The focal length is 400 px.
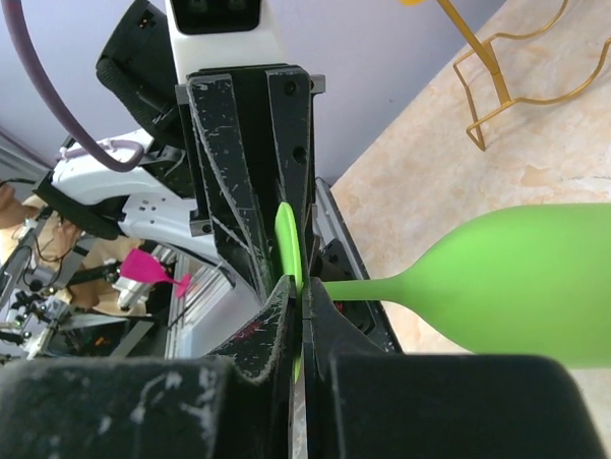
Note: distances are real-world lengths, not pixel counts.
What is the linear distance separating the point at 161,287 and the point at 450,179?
1280 millimetres

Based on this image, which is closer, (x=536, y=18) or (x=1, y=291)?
(x=536, y=18)

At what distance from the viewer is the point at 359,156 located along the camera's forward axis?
32.60 inches

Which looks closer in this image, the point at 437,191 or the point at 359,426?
the point at 359,426

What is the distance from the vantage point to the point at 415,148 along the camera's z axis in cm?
64.1

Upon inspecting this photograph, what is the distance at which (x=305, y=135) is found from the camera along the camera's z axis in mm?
198

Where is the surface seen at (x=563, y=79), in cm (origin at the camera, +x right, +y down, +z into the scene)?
(31.7, -18.3, 47.6)

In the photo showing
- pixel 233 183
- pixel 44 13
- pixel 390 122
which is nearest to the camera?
pixel 233 183

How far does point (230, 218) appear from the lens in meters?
0.218

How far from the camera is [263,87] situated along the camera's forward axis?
0.199m

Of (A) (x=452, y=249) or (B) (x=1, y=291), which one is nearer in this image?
(A) (x=452, y=249)

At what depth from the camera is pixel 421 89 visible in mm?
764

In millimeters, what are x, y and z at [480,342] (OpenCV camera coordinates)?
(75, 49, 169)

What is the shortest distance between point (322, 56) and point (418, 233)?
0.374m

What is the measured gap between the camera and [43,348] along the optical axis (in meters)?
2.542

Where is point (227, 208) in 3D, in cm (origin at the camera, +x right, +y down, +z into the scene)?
(-4.3, -1.2, 21.9)

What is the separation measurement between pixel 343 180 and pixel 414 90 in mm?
224

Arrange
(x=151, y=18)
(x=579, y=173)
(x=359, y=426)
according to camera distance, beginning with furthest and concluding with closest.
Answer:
(x=579, y=173)
(x=151, y=18)
(x=359, y=426)

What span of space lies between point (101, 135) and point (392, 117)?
55.0 cm

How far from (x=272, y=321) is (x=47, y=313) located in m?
3.258

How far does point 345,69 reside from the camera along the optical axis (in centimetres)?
72.4

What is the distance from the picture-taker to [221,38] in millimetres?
197

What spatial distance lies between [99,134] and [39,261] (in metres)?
0.304
